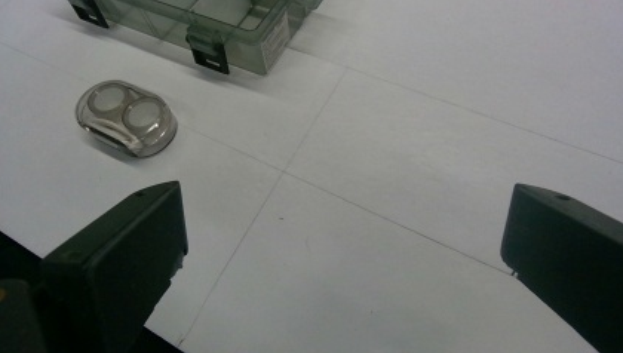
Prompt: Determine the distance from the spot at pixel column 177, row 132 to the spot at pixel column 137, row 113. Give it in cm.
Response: ~2.6 centimetres

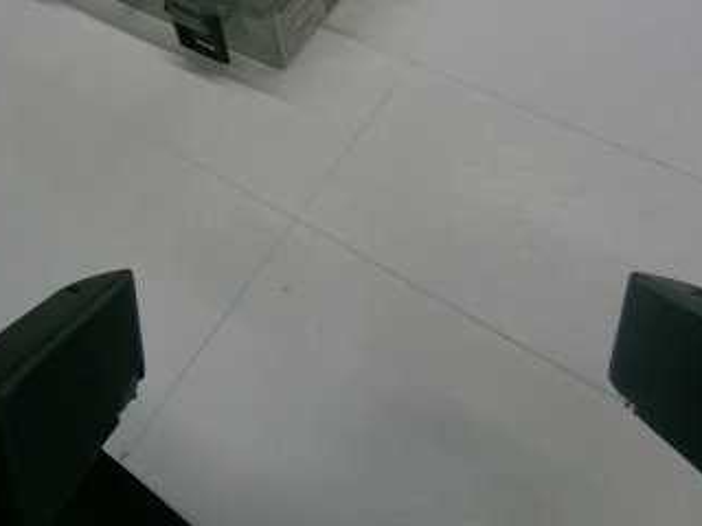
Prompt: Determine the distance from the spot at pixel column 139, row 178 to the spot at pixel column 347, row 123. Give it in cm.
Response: ~9.4 centimetres

